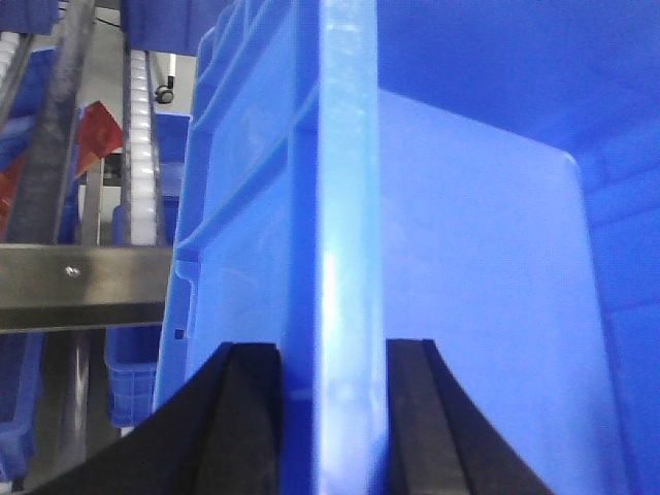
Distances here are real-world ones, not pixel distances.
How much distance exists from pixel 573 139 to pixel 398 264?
0.587 ft

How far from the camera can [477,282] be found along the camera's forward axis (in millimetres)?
310

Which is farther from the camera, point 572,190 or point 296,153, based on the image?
point 572,190

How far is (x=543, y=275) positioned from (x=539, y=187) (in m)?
0.065

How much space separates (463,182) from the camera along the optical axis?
12.92 inches

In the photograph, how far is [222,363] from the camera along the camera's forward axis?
0.312 feet

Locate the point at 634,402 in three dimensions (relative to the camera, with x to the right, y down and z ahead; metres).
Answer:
(0.206, 0.116, 0.333)

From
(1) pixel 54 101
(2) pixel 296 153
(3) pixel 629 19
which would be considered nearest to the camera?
(2) pixel 296 153

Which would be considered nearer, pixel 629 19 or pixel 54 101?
pixel 629 19

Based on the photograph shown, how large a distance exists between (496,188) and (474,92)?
65 millimetres

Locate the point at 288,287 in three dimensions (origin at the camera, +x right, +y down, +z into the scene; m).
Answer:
(-0.007, 0.013, 0.110)

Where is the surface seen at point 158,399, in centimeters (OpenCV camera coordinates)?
(-7.4, 8.0, 23.5)

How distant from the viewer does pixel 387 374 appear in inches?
3.49

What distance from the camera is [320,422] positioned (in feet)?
0.267

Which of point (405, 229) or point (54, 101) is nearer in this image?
point (405, 229)

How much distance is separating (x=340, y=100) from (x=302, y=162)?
17 mm

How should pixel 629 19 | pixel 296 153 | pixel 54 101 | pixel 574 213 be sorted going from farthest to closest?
pixel 54 101 > pixel 574 213 > pixel 629 19 > pixel 296 153

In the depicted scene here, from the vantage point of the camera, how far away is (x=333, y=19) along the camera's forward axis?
10.6 cm

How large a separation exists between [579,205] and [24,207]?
459 millimetres

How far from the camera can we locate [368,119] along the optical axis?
11.1cm

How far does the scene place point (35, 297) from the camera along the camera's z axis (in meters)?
0.400

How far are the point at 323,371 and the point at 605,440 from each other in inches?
12.78

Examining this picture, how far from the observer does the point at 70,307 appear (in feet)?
1.351
